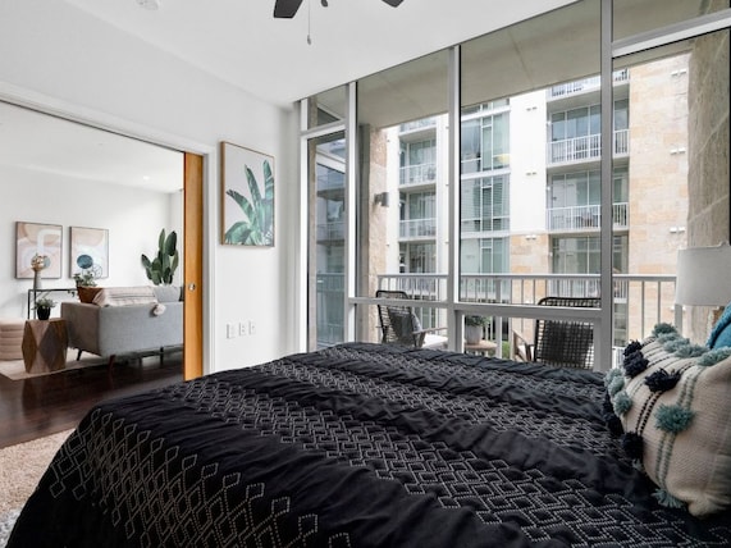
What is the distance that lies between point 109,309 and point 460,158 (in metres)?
3.68

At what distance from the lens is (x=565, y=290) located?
301 centimetres

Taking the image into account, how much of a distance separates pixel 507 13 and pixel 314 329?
305 centimetres

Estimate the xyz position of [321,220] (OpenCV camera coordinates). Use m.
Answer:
(-0.44, -0.53, 4.18)

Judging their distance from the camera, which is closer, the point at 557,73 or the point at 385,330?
the point at 557,73

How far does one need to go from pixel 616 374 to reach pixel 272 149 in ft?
11.8

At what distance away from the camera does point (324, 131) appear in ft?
13.3

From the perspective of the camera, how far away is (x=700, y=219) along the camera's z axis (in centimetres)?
262

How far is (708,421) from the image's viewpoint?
757 mm

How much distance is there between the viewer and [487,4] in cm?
267

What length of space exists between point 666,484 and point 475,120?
297cm

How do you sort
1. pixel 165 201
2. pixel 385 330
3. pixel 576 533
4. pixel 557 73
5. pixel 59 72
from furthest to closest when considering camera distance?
1. pixel 165 201
2. pixel 385 330
3. pixel 557 73
4. pixel 59 72
5. pixel 576 533

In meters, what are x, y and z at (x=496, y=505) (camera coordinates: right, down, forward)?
(0.23, 0.41, 0.75)

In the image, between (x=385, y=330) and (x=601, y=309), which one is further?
(x=385, y=330)

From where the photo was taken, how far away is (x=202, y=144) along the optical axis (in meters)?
3.37

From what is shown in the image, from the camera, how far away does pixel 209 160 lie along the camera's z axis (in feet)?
11.4

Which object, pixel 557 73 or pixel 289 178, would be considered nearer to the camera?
pixel 557 73

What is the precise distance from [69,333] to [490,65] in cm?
502

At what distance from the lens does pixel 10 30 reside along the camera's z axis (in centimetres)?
231

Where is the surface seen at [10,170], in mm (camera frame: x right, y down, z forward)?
(-5149, -1496, 5852)

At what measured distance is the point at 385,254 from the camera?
383 centimetres

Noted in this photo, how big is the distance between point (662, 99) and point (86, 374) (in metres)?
5.38

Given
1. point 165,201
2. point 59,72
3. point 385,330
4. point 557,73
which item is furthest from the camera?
point 165,201
